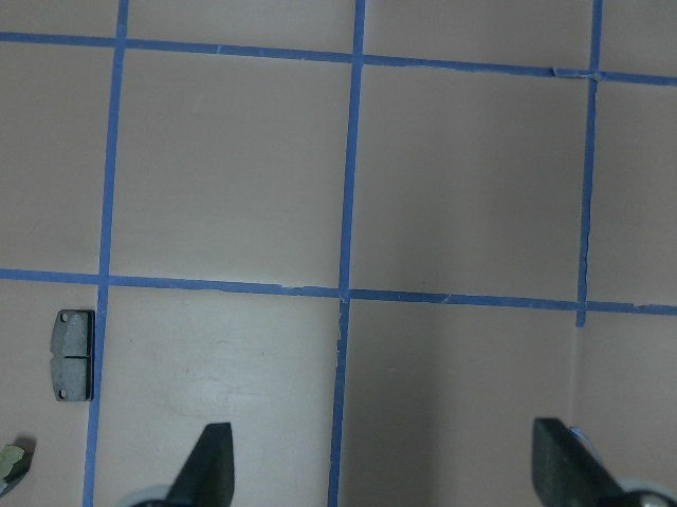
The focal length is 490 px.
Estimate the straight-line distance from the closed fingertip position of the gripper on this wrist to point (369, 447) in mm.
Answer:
358

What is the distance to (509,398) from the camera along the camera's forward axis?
19.55 inches

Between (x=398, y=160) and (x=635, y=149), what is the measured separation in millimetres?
246

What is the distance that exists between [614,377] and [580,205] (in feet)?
0.589

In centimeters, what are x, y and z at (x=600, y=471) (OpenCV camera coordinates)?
(6.0, 5.1, 11.4)

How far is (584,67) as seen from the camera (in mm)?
507

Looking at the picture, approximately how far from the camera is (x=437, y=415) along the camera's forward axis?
49.4cm

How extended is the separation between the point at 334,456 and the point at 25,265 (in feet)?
1.189

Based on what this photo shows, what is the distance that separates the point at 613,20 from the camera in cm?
50.8

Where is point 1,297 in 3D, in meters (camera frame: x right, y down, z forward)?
(-0.338, 0.042, 0.486)

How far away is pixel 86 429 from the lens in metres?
0.485

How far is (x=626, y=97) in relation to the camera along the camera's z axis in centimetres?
50.7

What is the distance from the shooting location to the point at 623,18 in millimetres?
509

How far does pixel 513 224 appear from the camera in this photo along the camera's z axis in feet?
1.645

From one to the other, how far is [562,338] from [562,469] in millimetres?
412

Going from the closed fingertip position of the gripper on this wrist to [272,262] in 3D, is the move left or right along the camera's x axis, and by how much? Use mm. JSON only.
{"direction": "left", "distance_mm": 82}

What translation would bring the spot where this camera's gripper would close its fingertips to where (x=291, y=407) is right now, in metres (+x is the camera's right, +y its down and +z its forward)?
(-0.062, 0.095, 0.330)

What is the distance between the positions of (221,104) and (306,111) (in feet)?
0.281

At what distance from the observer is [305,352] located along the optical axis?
49.2 cm

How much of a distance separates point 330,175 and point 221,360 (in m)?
0.216

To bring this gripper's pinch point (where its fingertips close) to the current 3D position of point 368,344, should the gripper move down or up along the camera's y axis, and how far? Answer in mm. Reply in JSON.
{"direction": "down", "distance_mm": 33}

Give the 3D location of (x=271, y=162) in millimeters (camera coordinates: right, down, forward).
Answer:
(-71, -95, 496)
